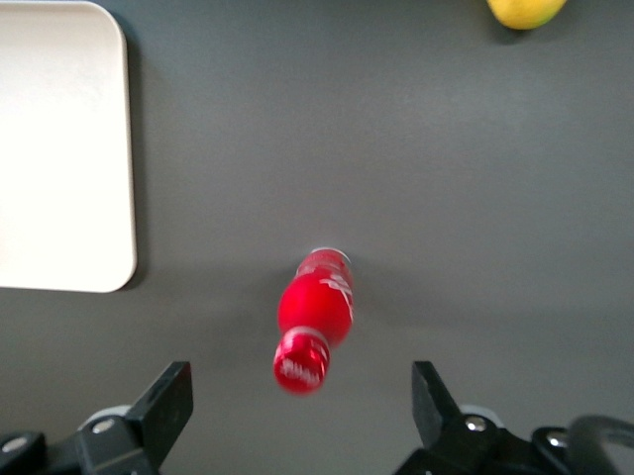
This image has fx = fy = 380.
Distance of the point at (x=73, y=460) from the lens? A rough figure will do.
4 inches

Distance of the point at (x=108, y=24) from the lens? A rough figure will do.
13 inches

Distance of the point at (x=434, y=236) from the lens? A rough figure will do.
14 inches

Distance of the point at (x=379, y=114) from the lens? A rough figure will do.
14 inches

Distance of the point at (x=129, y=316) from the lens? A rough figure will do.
15 inches

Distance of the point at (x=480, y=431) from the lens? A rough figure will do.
4 inches

